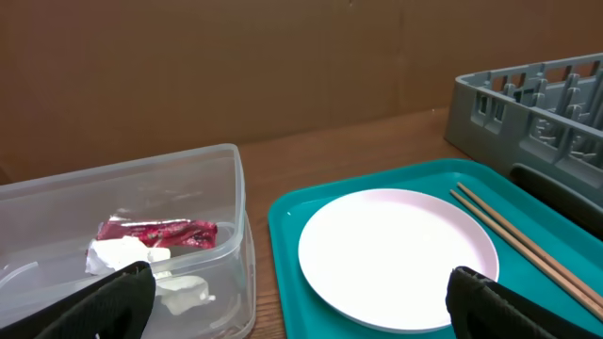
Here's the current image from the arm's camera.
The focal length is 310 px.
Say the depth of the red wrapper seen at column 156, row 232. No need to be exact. ~0.32 m
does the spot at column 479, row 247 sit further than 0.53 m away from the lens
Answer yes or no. no
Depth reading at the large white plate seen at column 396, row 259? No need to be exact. ~0.31 m
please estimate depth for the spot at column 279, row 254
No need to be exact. ~0.32 m
